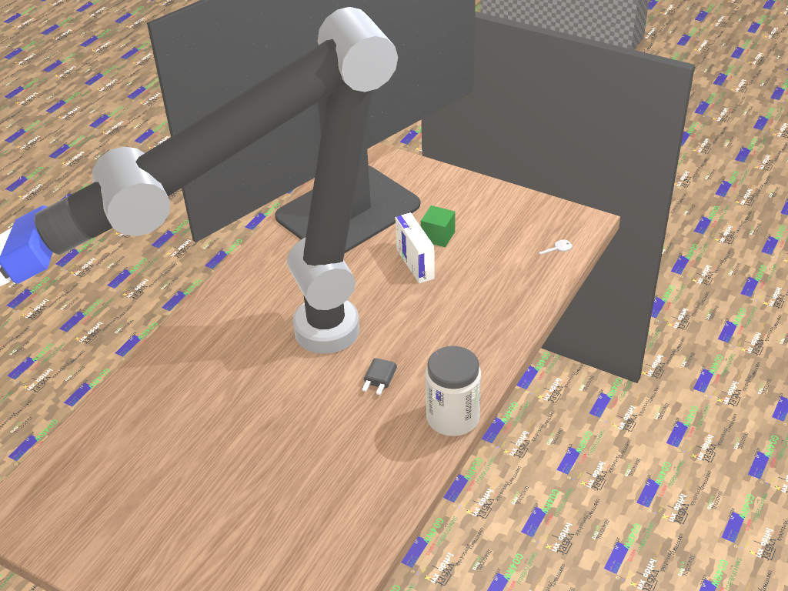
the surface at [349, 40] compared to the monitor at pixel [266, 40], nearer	the surface at [349, 40]
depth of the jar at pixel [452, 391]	1.48 metres
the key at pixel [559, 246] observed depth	1.83 metres
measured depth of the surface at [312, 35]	1.65 metres
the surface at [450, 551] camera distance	2.22 metres
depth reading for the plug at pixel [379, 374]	1.61 metres
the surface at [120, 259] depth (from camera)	2.93 metres
